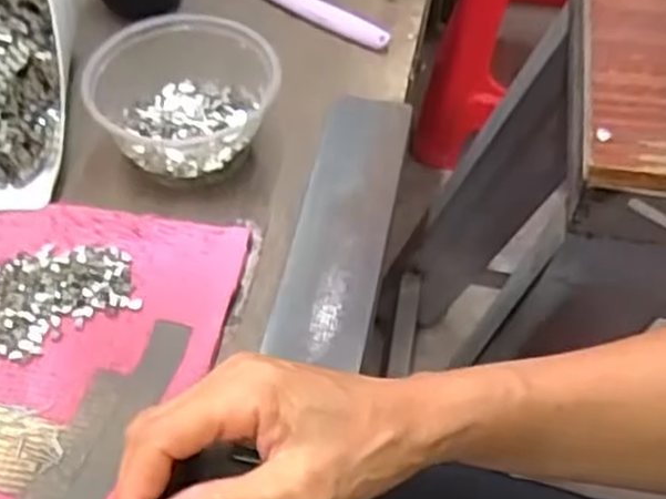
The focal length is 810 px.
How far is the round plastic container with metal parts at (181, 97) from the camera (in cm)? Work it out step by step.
Opposite edges: (80, 90), (279, 90)
Real span ≈ 11.5 cm
Span in pixels = 279 - 80 = 199 px
Distance from the camera = focal length × real span / span in pixels = 810 × 11.5 / 199 = 46.8 cm
